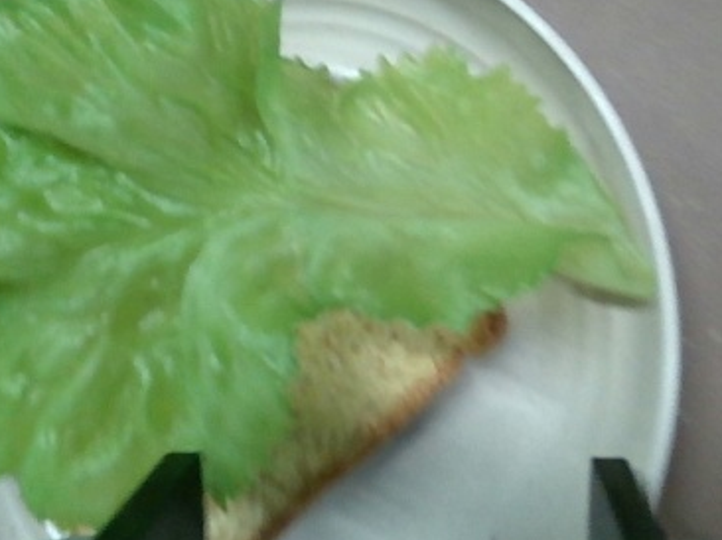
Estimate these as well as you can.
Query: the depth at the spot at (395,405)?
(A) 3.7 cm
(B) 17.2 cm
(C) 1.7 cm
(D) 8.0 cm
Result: B
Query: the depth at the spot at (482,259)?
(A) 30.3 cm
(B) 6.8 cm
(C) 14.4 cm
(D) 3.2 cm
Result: C
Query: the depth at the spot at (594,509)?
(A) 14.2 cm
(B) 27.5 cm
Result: A
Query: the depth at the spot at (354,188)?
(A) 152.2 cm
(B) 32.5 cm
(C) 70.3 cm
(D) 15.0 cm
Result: D
